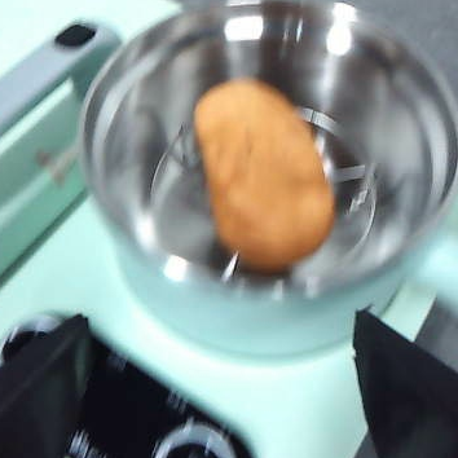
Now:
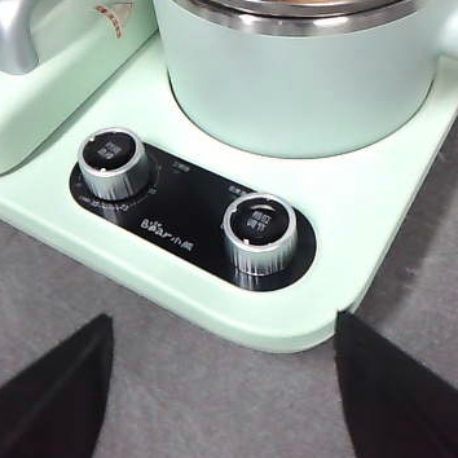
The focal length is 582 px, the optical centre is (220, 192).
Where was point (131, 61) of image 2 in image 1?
[73, 208]
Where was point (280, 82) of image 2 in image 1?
[224, 320]
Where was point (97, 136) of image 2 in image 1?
[19, 332]
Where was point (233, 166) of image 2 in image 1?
[173, 367]
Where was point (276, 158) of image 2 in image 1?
[221, 361]
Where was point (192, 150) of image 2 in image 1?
[129, 341]
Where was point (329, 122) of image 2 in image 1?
[280, 347]
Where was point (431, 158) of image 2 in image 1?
hidden
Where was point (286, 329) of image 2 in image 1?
out of view
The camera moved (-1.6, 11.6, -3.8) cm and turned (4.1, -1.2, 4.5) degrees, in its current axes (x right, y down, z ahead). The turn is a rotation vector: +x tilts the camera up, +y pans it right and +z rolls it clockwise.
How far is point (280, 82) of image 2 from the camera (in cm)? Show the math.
Same point in image 1: (224, 320)
Lens distortion: small
With the camera's turn undone = (224, 320) rotated by (-4.1, 1.2, -4.5) degrees = (248, 363)
Disparity in y = 363 − 82 = 281 px
Pixels from centre = 363 − 192 = 171 px
Depth = (focal length × move down − pixels from centre × move ahead) ÷ disparity = (582 × 11.6 − 171 × (-3.8)) ÷ 281 = (6751.2 − (-649.8)) ÷ 281 = 7401 ÷ 281 = 26.3 cm
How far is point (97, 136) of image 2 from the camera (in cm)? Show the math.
Same point in image 1: (19, 332)
Lens distortion: small
With the camera's turn undone = (19, 332) rotated by (-4.1, 1.2, -4.5) degrees = (42, 391)
Disparity in y = 391 − 136 = 255 px
Pixels from centre = 391 − 192 = 199 px
Depth = (focal length × move down − pixels from centre × move ahead) ÷ disparity = (582 × 11.6 − 199 × (-3.8)) ÷ 255 = (6751.2 − (-756.2)) ÷ 255 = 7507.4 ÷ 255 = 29.4 cm
